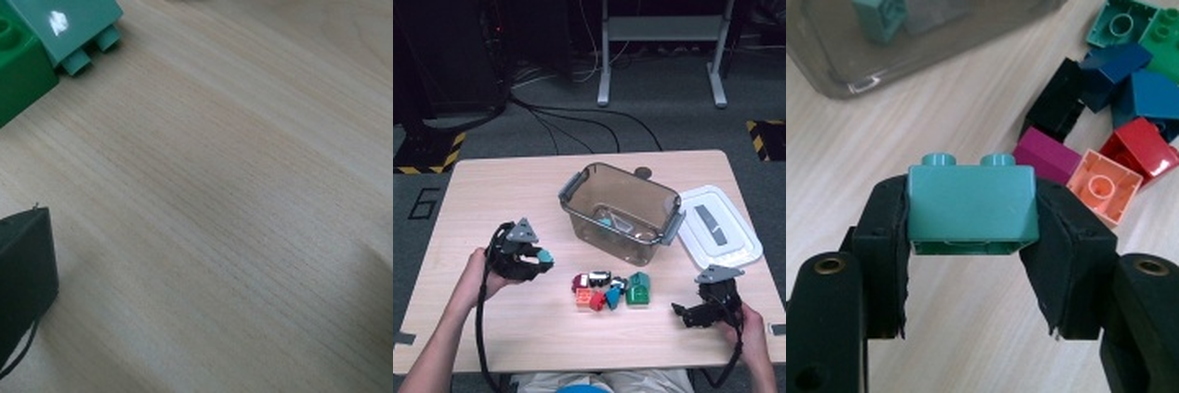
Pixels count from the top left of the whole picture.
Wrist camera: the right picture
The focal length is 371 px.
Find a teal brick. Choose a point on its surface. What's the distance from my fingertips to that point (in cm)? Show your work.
Where the fingertips would meet: pixel (967, 213), depth: about 11.4 cm
Teal brick: pixel (970, 208), depth: about 9.5 cm
Ahead = object depth - fingertip depth = 9.5 - 11.4 = -1.9 cm
Right of the fingertips: about -0.1 cm
Down from the fingertips: about -0.2 cm
Distance = sqrt(ahead^2 + right^2 + down^2) = sqrt((-1.9)^2 + (-0.1)^2 + (-0.2)^2) = 1.9 cm
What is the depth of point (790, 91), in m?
0.258
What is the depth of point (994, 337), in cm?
19.3
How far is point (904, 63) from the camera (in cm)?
24.0
